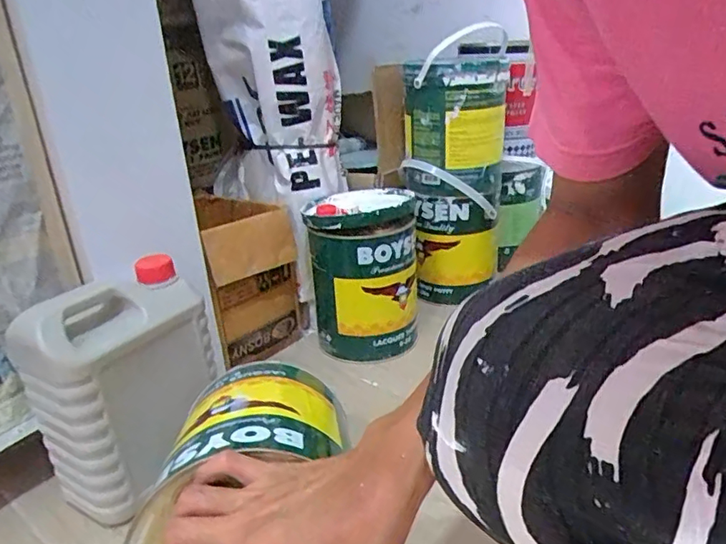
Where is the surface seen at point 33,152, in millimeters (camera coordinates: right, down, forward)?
(-366, -132, 595)

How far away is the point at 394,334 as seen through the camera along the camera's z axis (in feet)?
2.692

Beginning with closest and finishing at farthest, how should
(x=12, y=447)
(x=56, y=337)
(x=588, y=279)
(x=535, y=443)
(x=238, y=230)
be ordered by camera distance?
(x=535, y=443)
(x=588, y=279)
(x=56, y=337)
(x=12, y=447)
(x=238, y=230)

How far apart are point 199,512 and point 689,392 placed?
0.872 ft

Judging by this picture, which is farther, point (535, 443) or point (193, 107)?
point (193, 107)

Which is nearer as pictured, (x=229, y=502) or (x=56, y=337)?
(x=229, y=502)

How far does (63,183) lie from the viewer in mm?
627

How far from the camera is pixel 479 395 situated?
201 mm

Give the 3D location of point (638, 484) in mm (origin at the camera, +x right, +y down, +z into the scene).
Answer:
(91, 70, 177)

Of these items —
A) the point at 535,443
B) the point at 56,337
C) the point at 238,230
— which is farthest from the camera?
the point at 238,230

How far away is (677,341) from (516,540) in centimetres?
9.6

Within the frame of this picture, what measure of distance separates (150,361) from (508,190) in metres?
0.731

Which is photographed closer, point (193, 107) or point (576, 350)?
point (576, 350)

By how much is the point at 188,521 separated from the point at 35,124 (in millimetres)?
504

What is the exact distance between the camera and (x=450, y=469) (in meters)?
0.221

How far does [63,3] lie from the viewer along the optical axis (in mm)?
636

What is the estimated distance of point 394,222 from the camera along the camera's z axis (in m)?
0.778

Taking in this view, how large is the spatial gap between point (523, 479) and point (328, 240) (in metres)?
0.618

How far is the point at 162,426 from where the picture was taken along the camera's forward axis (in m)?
0.569

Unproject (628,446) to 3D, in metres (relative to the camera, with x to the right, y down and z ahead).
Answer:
(0.089, 0.058, 0.180)

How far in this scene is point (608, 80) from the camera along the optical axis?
30.2 cm

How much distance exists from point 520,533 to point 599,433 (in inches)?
2.08

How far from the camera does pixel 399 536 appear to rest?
28.4 centimetres
